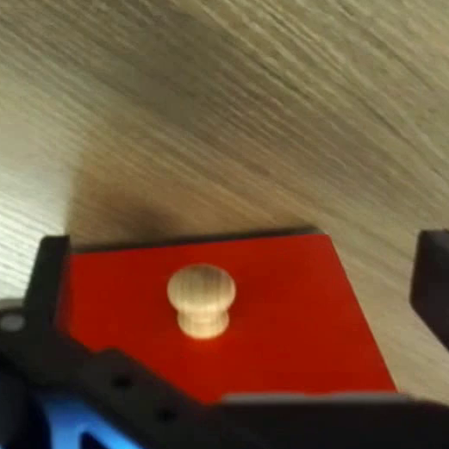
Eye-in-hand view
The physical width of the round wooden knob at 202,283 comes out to 2.1 centimeters.
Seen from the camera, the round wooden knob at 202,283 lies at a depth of 22.3 centimeters.
